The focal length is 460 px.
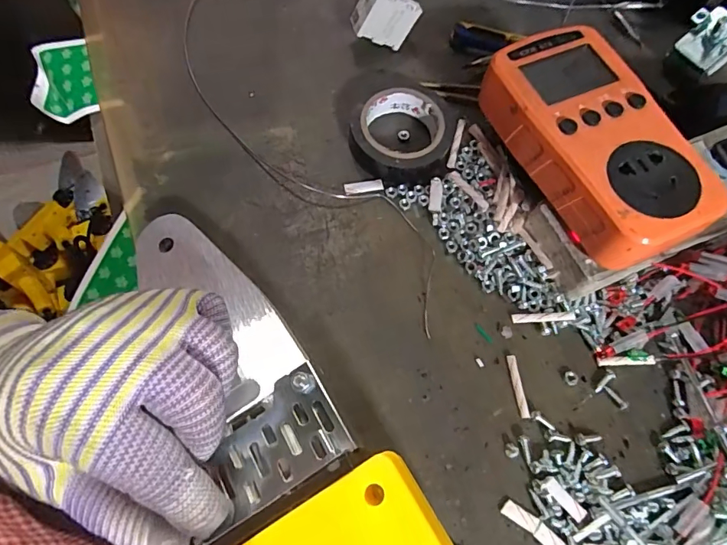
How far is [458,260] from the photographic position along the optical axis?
268mm

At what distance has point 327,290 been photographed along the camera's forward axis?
25.6 centimetres

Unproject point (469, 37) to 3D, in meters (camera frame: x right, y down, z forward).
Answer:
(0.074, -0.163, 0.320)

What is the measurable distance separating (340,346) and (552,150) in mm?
145

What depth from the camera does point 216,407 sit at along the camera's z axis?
17.2 centimetres

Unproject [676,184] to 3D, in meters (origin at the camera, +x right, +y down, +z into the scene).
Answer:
(0.144, -0.040, 0.212)

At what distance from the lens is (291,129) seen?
0.292 metres

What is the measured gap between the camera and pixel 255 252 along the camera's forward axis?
0.876 ft

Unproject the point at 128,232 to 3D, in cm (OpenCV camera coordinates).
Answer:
(-13.6, -2.3, 26.6)

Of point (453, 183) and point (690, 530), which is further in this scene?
point (453, 183)

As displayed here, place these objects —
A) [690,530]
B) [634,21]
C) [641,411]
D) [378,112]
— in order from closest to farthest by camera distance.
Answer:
[690,530], [641,411], [378,112], [634,21]

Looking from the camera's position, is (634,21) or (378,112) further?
(634,21)

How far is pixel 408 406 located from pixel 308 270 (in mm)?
92

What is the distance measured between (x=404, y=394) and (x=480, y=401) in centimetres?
4.0

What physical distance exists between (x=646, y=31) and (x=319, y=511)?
381 mm

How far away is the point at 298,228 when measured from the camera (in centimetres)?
27.2

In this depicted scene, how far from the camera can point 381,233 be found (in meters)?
0.271

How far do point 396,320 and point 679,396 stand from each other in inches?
6.01

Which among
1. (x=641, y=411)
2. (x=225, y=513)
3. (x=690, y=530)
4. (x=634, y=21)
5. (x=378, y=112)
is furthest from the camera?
(x=634, y=21)

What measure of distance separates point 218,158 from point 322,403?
0.552ft

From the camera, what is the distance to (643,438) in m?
0.238

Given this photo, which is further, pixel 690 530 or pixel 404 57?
pixel 404 57

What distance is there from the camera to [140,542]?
174 millimetres
